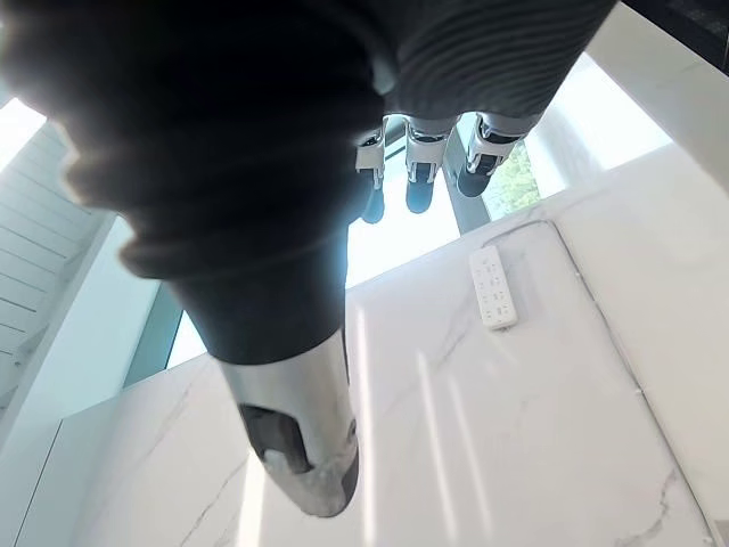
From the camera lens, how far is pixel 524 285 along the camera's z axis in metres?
0.74

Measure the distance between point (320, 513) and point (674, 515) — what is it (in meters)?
0.68

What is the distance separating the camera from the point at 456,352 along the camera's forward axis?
0.77 metres

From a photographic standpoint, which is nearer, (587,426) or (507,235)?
(587,426)

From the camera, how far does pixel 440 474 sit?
67.6 centimetres

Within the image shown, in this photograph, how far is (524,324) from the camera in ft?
2.33

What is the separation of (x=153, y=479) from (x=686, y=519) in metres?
1.31

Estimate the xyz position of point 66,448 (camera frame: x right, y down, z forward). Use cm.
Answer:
(-106.6, 59.5, 126.1)

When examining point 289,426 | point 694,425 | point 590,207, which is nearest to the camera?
point 289,426

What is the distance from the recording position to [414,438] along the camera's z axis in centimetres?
73.8

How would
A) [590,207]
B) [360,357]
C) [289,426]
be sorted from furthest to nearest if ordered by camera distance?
[360,357], [590,207], [289,426]

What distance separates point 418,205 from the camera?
0.20m

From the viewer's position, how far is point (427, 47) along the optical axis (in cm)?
7.1

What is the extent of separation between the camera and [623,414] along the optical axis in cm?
56.3

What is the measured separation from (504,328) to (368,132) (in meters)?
0.74

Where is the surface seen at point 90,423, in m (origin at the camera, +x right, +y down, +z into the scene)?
(-0.998, 0.513, 1.294)

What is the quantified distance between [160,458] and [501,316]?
1.14 meters

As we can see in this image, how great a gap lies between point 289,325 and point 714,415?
667mm

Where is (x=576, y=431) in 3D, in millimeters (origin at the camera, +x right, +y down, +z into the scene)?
(380, 247, 590)

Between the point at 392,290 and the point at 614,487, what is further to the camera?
the point at 392,290

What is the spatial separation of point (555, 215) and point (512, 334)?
0.864ft

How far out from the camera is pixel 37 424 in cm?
133.3
